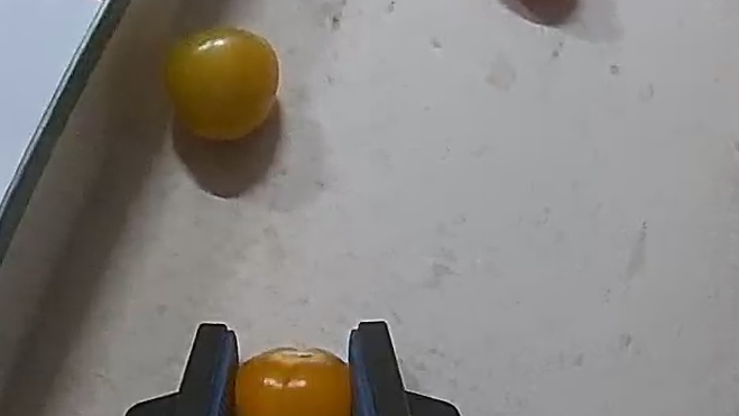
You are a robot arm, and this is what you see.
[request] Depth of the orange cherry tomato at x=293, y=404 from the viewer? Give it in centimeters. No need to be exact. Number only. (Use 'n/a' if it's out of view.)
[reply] 11
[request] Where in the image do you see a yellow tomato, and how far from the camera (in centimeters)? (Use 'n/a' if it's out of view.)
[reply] x=222, y=82, 13 centimetres
